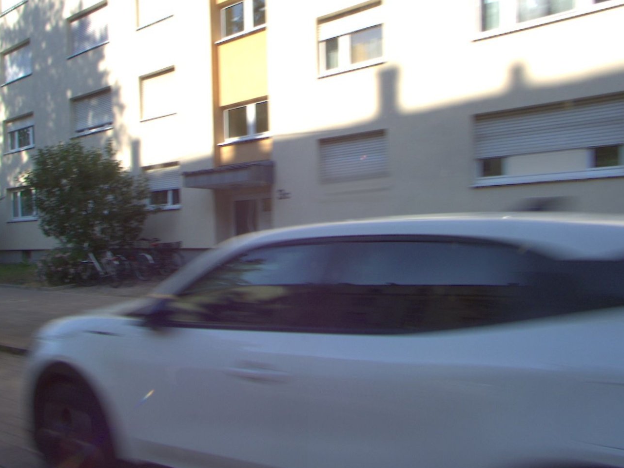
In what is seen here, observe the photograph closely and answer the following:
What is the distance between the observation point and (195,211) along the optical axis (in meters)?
13.7

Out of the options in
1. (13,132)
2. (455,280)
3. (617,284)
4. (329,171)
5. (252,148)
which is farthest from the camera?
(13,132)

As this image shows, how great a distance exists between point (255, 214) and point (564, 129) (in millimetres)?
8661

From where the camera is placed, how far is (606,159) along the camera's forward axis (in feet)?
30.1

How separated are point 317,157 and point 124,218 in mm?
5798

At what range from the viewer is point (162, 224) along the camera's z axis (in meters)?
14.4

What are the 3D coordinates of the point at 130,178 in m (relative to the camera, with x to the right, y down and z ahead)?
(-5.11, -1.50, 13.06)

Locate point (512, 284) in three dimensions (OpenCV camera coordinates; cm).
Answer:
(67, 17, 170)

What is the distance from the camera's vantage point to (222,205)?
13596 millimetres

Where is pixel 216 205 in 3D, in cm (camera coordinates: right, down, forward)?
(-273, -78, 1340)

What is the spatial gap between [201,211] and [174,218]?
1139mm

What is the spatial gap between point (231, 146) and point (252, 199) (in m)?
1.55

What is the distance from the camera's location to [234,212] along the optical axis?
1392 cm

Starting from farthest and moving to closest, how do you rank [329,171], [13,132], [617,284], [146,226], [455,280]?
[13,132] > [146,226] > [329,171] > [455,280] > [617,284]

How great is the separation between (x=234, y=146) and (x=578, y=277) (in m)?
12.4

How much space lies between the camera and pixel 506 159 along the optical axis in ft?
33.7

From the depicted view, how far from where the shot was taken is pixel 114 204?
13220mm

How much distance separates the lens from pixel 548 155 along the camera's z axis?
9.89 metres

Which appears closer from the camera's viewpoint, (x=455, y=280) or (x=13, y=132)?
(x=455, y=280)

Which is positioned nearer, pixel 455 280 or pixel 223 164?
pixel 455 280

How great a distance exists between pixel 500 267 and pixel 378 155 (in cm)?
941

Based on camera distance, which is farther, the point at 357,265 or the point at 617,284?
the point at 357,265

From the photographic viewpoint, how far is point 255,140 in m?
13.0
